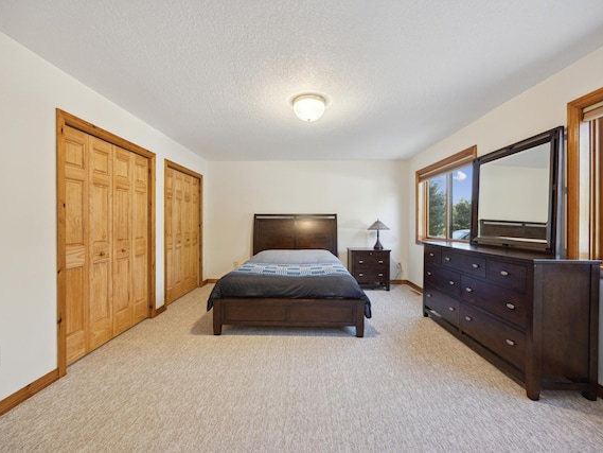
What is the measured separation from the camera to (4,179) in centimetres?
164

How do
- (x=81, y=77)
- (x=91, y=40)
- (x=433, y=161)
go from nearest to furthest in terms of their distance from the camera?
(x=91, y=40), (x=81, y=77), (x=433, y=161)

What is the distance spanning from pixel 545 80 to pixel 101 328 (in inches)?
185

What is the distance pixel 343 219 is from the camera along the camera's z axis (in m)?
5.03

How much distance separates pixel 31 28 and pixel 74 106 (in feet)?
2.19

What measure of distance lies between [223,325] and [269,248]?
84.3 inches

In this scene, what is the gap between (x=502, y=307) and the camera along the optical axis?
2028 millimetres

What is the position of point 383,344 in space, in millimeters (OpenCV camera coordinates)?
(828, 1200, 2587)

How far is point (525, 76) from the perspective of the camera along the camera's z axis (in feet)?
7.01

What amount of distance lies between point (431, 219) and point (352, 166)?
176 centimetres

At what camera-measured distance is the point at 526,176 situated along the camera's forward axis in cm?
241

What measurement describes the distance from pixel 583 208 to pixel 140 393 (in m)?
3.57

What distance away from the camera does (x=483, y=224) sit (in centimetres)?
289

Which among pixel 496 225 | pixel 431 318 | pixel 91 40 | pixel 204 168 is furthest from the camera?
pixel 204 168

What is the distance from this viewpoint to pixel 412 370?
6.97 ft

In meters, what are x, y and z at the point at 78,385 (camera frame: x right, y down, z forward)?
(-1.70, 1.21, 1.90)

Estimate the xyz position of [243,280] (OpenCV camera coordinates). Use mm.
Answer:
(-651, 598, 2785)

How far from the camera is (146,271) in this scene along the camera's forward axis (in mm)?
3202

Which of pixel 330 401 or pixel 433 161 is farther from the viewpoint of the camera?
pixel 433 161

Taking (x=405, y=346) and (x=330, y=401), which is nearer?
(x=330, y=401)

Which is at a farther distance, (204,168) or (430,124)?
(204,168)

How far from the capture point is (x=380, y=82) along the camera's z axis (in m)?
2.19

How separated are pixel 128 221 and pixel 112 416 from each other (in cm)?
199
